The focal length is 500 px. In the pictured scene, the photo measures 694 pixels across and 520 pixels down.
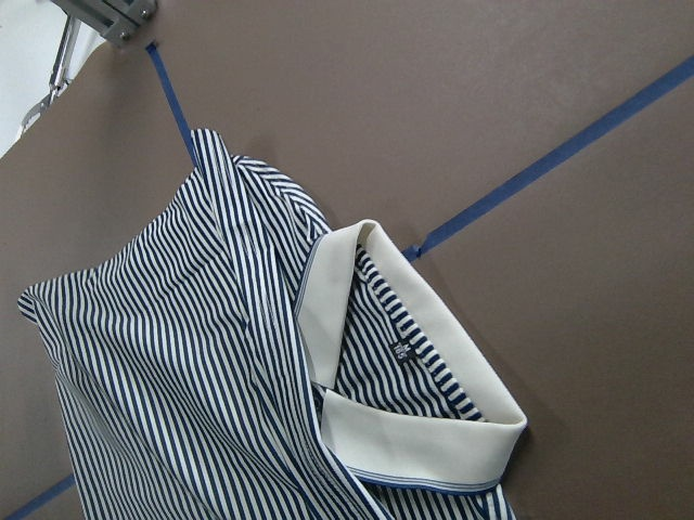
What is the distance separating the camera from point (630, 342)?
0.269 meters

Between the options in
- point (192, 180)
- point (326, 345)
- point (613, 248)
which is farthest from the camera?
point (192, 180)

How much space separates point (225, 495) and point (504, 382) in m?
0.217

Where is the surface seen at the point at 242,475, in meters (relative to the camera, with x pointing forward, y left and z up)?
(0.362, 0.077, -0.157)

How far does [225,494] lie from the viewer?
0.362m

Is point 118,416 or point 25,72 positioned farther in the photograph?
point 25,72

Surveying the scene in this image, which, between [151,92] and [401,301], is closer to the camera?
[401,301]

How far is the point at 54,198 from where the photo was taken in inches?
21.32

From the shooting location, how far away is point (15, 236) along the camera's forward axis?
0.563 m

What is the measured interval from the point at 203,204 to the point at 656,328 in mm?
338

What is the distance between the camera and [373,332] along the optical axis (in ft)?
1.113

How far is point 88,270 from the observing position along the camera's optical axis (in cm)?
48.4

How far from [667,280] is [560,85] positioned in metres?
0.134

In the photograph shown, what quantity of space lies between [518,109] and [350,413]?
22.5cm

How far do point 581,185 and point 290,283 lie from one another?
0.209m

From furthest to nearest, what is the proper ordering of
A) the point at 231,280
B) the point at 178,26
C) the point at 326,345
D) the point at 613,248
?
the point at 178,26, the point at 231,280, the point at 326,345, the point at 613,248

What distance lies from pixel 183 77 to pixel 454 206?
307mm

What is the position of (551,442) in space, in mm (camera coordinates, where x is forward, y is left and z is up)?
(277, -112, -102)

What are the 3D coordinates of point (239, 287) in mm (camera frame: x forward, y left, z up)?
(395, 86, -23)

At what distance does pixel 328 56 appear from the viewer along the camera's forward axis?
0.403 m

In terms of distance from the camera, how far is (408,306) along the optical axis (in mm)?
324

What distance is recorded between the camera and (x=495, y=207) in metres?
0.316

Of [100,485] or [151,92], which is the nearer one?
[100,485]
